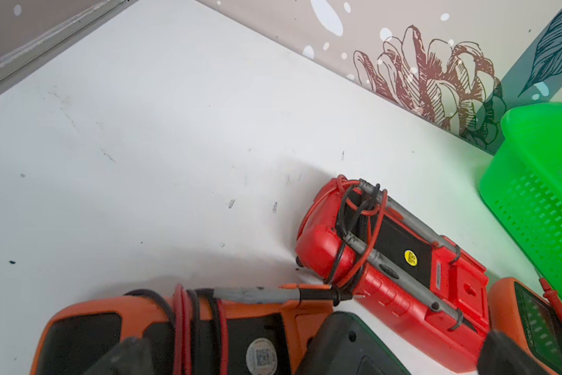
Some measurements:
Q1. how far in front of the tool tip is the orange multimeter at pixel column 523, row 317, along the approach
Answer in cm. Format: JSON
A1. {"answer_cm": 14.2}

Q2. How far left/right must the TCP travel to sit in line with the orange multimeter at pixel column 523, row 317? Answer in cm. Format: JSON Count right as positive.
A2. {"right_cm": 17.4}

